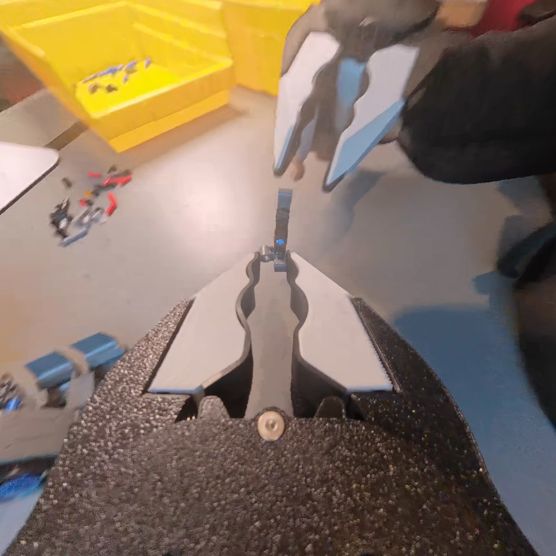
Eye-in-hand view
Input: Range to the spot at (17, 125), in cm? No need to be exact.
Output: 35
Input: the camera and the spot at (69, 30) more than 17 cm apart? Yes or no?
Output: yes
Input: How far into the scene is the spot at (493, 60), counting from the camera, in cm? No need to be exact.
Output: 22
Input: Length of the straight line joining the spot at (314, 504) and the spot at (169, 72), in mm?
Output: 608
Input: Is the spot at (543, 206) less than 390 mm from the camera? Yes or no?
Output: yes
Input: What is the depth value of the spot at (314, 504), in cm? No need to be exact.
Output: 4
